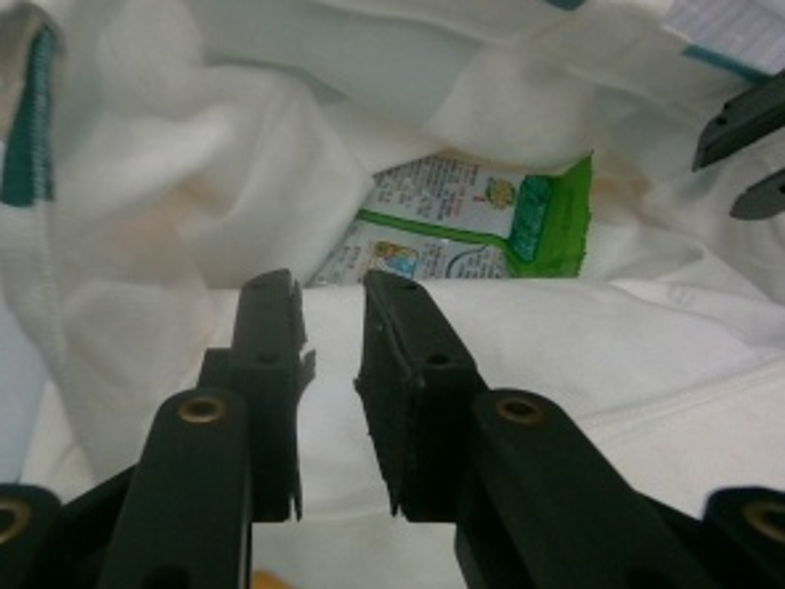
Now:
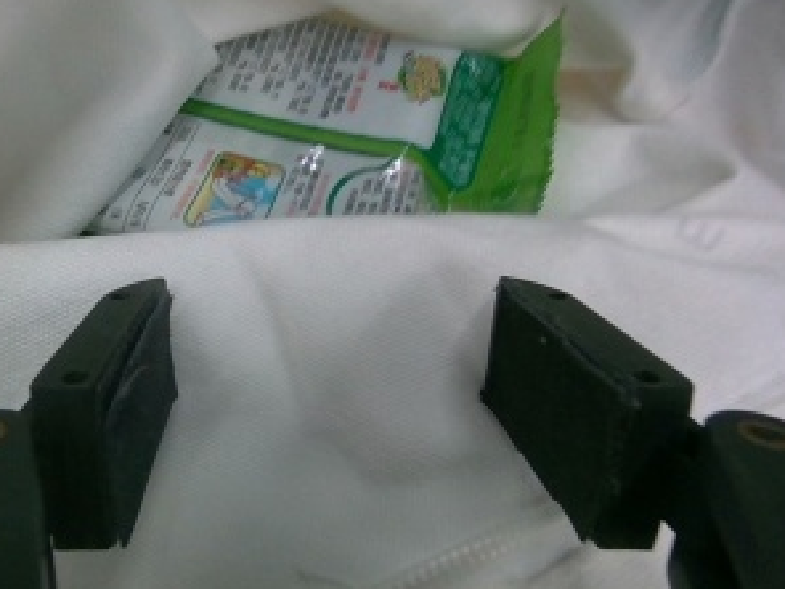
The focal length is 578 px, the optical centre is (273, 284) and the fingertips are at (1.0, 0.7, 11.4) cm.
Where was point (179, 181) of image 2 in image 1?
[355, 259]
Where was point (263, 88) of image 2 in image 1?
[400, 201]
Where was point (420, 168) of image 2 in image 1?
[502, 250]
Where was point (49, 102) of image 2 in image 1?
[281, 213]
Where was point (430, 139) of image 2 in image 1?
[508, 232]
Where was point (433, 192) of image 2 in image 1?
[511, 265]
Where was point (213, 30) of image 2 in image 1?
[371, 165]
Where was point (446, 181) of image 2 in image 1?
[519, 258]
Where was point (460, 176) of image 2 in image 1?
[527, 254]
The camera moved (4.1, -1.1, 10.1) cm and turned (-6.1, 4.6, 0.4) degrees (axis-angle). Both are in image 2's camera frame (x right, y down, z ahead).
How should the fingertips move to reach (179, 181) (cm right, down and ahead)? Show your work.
Match in image 1: (355, 259)
Lens distortion: small
With the camera's turn undone = (355, 259) rotated by (6.1, -4.6, -0.4) degrees = (308, 197)
Disparity in x = 308 - 179 = 129 px
Pixels from centre = 308 - 273 = 35 px
Depth = (focal length * move right - pixels from centre * move ahead) / disparity = (578 * 4.1 - 35 * 10.1) / 129 = (2369.8 - 353.5) / 129 = 2016.3 / 129 = 15.6 cm
Right of the camera = (x - centre x) * depth / focal length = (179 - 273) * 15.6 / 578 = -2.5 cm
Down from the camera = (y - centre y) * depth / focal length = (181 - 284) * 15.6 / 578 = -2.8 cm
Offset = (right, down, depth) - fingertips = (-2.5, -2.8, 15.6) - (1.0, 0.7, 11.4) = (-3.5, -3.5, 4.2) cm
Between the fingers? no
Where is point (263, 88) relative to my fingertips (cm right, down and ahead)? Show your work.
Match in image 1: (400, 201)
Lens distortion: small
With the camera's turn undone = (400, 201) rotated by (6.1, -4.6, -0.4) degrees = (353, 138)
Disparity in x = 353 - 263 = 90 px
Pixels from centre = 353 - 273 = 80 px
Depth = (focal length * move right - pixels from centre * move ahead) / disparity = (578 * 4.1 - 80 * 10.1) / 90 = (2369.8 - 808) / 90 = 1561.8 / 90 = 17.4 cm
Right of the camera = (x - centre x) * depth / focal length = (263 - 273) * 17.4 / 578 = -0.3 cm
Down from the camera = (y - centre y) * depth / focal length = (88 - 284) * 17.4 / 578 = -5.9 cm
Offset = (right, down, depth) - fingertips = (-0.3, -5.9, 17.4) - (1.0, 0.7, 11.4) = (-1.3, -6.6, 6.0) cm
Between the fingers? no
